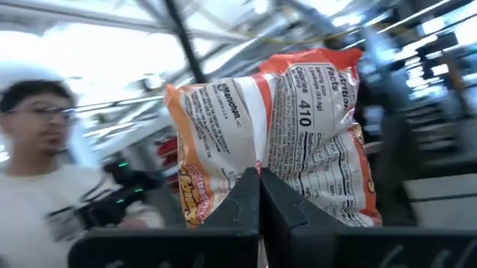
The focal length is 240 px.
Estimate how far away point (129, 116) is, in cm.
436.4
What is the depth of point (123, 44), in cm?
376.7
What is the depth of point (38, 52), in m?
3.002
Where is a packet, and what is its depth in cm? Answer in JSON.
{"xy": [267, 119], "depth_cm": 11.7}
